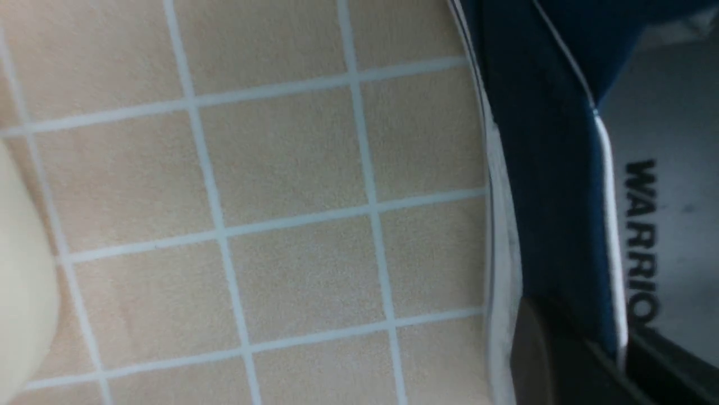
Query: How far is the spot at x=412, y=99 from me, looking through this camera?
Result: 15.9 cm
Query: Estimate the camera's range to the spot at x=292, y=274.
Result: 16.8 cm
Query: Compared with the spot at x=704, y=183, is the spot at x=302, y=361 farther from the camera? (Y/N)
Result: Y
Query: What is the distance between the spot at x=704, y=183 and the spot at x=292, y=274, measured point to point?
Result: 12.9 cm
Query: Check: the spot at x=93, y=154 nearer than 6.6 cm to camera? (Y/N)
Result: N
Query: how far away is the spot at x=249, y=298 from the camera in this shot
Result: 16.9 cm
